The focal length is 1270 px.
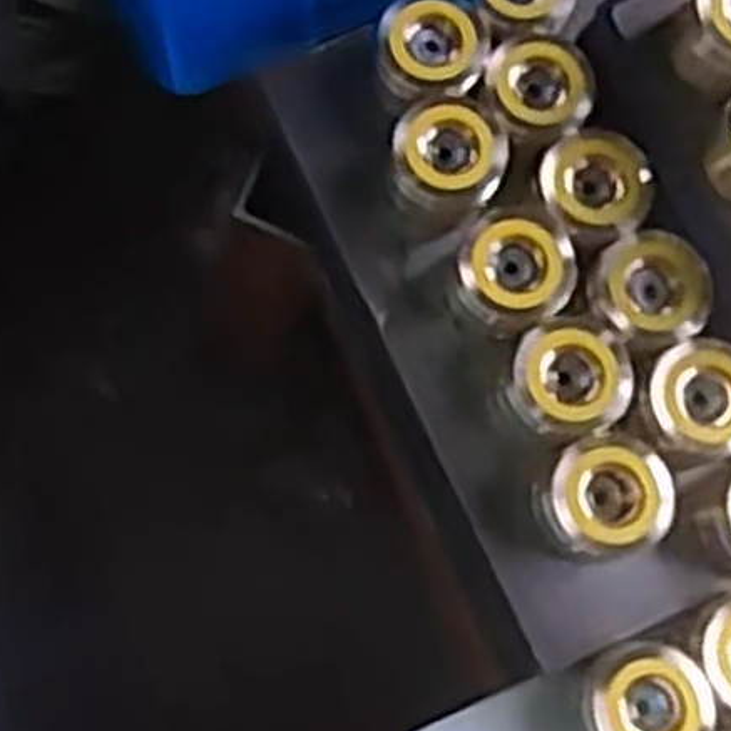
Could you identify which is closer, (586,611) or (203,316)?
(586,611)

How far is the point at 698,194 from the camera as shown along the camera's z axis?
0.443 meters

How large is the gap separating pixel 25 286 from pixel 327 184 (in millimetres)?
447

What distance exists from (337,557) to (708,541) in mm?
440

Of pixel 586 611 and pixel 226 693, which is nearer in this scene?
pixel 586 611

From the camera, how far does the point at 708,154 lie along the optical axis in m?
0.438

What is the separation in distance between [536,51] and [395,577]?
48.1 centimetres

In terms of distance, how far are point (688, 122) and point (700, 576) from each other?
0.526 feet

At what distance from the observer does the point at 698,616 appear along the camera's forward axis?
0.460 meters

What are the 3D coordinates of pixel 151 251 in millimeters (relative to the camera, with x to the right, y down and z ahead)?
(-149, -79, 874)

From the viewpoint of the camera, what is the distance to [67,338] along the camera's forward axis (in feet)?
2.865

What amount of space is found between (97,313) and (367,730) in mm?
330

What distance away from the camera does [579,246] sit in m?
0.457

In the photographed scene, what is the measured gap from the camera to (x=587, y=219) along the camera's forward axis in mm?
457

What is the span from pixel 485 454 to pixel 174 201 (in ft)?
1.498

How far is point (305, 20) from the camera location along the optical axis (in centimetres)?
49.1

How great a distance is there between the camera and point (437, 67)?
1.527 feet

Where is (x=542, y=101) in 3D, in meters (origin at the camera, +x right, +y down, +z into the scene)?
(0.065, -0.097, 0.466)

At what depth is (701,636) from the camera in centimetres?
45.4

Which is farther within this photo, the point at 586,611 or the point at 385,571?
the point at 385,571

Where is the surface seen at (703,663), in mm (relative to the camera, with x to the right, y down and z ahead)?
(114, 101, 450)
